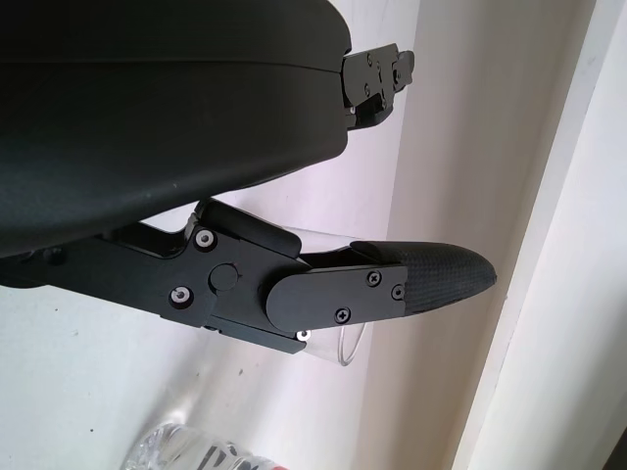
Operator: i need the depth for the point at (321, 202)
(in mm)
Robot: Looking through the camera, the point at (321, 202) is about 382 mm away.
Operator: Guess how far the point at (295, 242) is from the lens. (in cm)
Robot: From the viewpoint of this photo, the point at (295, 242) is 9.3 cm away.
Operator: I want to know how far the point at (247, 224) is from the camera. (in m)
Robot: The point at (247, 224) appears at a camera distance of 0.090 m.
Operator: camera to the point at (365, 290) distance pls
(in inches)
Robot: The point at (365, 290) has a depth from the camera of 3.7 in.
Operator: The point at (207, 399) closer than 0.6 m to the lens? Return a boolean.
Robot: true
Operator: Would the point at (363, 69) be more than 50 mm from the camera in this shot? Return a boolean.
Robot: true
